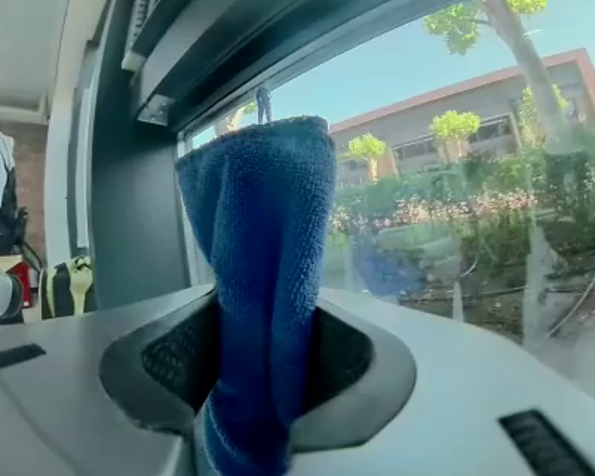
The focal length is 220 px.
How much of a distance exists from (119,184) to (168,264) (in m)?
0.12

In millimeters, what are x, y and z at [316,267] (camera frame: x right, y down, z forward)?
(6, 10, 75)

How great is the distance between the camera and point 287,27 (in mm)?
128

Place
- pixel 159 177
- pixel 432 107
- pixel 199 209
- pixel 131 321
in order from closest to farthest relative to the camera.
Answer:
pixel 131 321, pixel 199 209, pixel 432 107, pixel 159 177

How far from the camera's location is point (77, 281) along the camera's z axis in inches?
21.39

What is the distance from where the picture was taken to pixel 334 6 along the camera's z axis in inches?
4.16

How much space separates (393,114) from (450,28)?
0.09 metres

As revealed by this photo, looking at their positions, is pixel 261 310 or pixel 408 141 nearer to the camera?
pixel 261 310

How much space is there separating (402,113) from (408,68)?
0.04m

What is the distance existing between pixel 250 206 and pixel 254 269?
0.02m

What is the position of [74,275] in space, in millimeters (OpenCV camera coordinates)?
(-707, 173, 539)

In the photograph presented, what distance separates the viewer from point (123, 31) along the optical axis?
166 millimetres

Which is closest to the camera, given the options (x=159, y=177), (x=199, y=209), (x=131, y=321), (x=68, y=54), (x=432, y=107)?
(x=131, y=321)

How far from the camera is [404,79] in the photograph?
15.1cm

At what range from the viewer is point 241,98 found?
211mm

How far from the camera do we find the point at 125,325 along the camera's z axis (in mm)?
56

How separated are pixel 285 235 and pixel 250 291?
2.4 centimetres

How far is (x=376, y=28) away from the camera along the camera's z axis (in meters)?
0.13

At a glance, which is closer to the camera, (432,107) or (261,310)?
(261,310)

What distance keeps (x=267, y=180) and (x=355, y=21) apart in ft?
0.52

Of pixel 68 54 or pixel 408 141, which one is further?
pixel 68 54

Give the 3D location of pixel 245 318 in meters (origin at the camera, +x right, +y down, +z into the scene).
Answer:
(-0.018, 0.030, 0.082)

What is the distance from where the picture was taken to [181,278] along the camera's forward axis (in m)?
0.29
